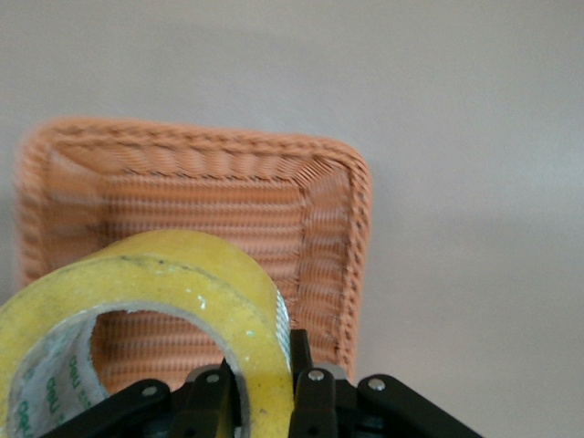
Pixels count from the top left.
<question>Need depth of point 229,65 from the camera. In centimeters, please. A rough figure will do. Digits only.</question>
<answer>30</answer>
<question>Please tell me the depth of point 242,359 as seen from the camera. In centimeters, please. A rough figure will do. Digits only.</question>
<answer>11</answer>
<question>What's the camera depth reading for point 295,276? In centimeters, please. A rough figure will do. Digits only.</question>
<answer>33</answer>
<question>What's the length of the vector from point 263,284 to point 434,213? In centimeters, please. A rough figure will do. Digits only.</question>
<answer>28</answer>
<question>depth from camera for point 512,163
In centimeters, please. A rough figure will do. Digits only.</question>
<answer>39</answer>
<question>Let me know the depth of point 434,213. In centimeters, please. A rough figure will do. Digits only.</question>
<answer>37</answer>
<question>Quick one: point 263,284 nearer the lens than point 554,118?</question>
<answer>yes</answer>
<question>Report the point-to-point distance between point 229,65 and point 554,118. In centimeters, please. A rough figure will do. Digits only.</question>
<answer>36</answer>
